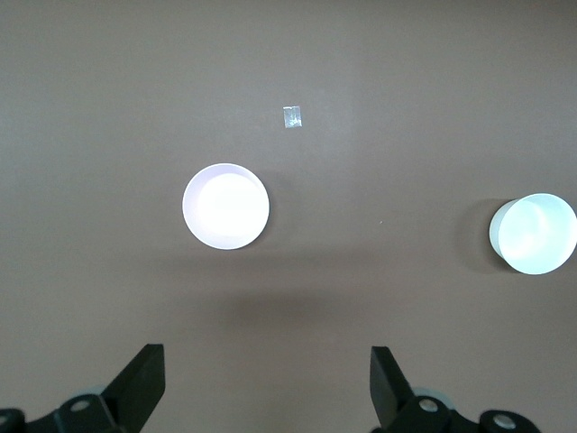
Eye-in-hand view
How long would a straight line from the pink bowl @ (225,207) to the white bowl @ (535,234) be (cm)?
Approximately 47.6 cm
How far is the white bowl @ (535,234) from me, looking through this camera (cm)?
Approximately 53.5 cm
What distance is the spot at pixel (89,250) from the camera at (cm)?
Approximately 52.8 cm
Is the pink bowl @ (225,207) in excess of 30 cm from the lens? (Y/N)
Y
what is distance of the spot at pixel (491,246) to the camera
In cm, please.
Approximately 54.4 cm
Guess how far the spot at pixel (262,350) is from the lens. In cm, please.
Approximately 55.4 cm
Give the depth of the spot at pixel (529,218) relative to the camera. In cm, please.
Approximately 53.2 cm
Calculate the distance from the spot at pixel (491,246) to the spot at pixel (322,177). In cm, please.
Approximately 28.9 cm
